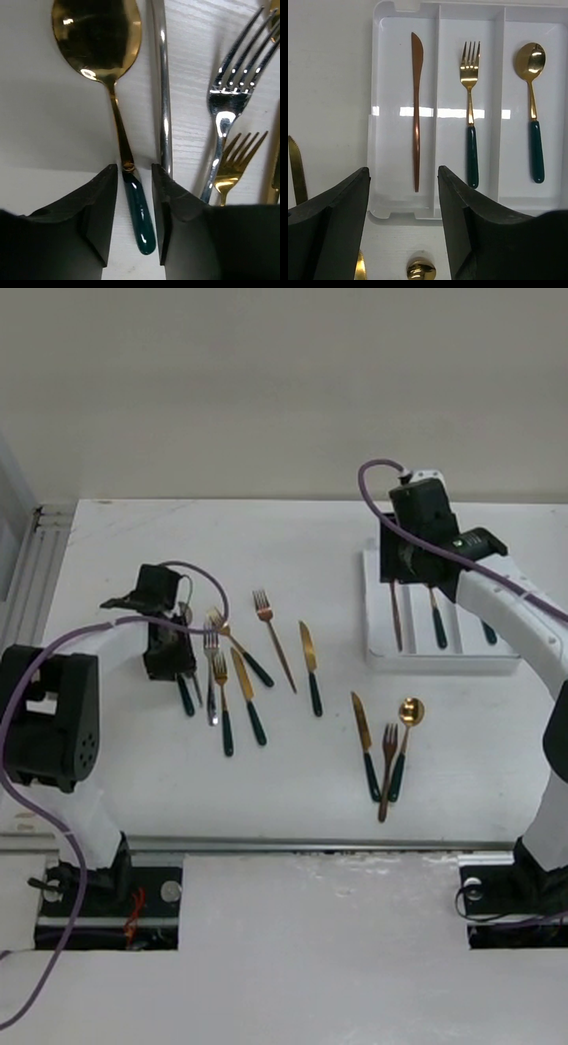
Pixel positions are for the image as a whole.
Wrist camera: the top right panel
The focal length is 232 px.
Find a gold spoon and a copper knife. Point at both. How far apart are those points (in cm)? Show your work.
Gold spoon: at (533, 111), depth ≈ 31.2 cm
Copper knife: at (416, 111), depth ≈ 30.9 cm
Gap in the image plane ≈ 15.9 cm
Depth gap = 31.2 − 30.9 = 0.3 cm
Total distance = √(gap in the image plane² + depth gap²) = √(15.9² + 0.3²) = 15.9 cm
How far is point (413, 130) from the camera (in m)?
0.312
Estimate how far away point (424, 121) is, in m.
0.312
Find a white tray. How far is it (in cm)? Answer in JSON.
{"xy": [399, 211], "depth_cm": 31.0}
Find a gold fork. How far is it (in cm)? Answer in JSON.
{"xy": [472, 117], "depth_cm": 31.0}
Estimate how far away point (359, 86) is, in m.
0.312
